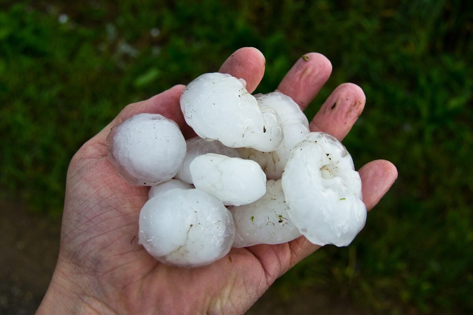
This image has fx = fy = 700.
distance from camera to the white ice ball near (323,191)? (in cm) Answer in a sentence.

The white ice ball near (323,191) has a depth from the camera of 36.2cm.

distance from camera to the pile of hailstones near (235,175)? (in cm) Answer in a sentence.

The pile of hailstones near (235,175) has a depth from the camera of 36.3cm.

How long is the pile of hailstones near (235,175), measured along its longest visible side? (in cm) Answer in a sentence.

At its longest, the pile of hailstones near (235,175) measures roughly 13.4cm.

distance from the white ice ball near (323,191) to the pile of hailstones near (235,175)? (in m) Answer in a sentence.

The pile of hailstones near (235,175) lies at a distance from the white ice ball near (323,191) of about 0.046m.

